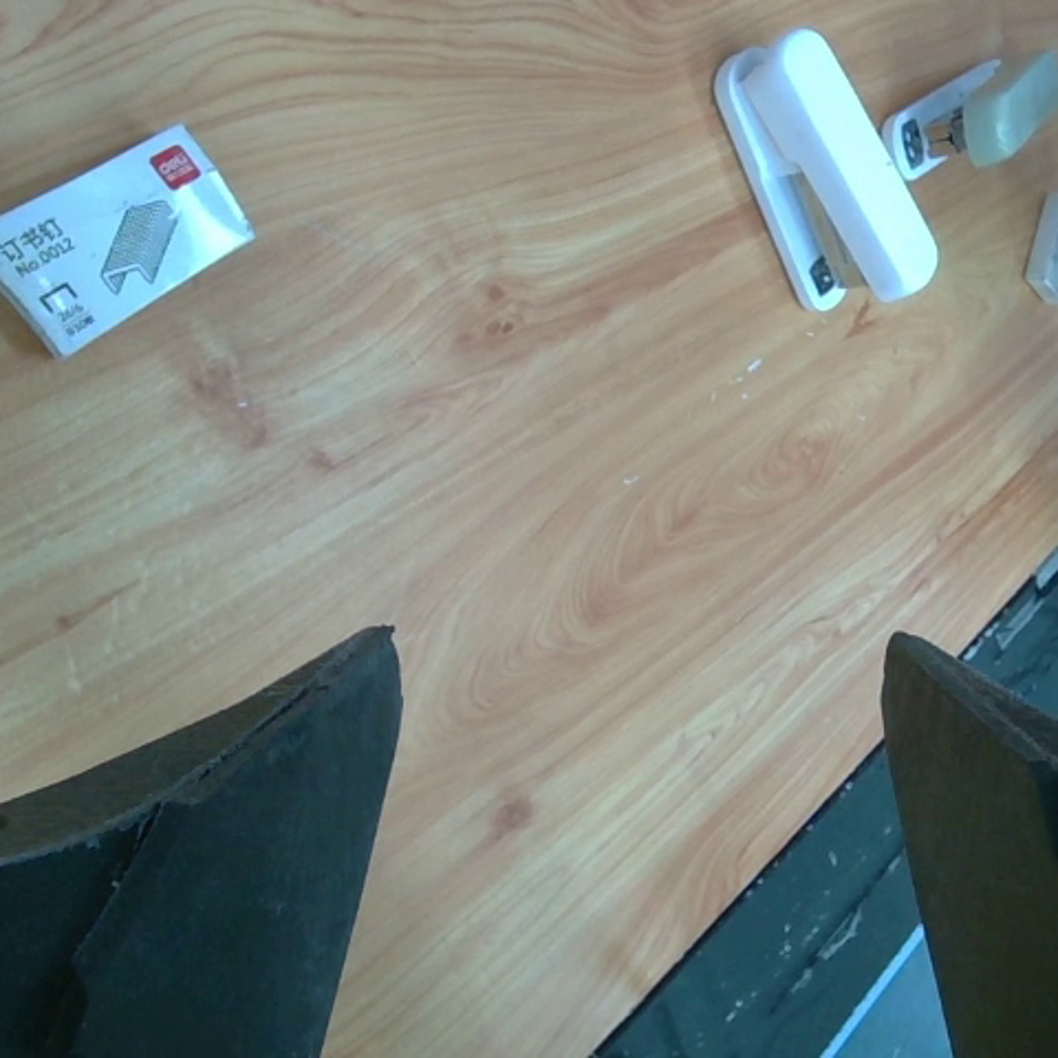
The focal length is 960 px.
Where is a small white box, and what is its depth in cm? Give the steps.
Location: (133, 225)
Edge pixels: (11, 298), (214, 169)
Size in pixels = √((214 - 11)² + (298 - 169)²) = 241 px
Actual size ≈ 5.4 cm
Depth = focal length · actual size / size in pixels = 960 · 5.4 / 241 = 21.5 cm
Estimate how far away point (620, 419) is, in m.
0.34
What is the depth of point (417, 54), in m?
0.28
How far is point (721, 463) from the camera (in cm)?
38.3
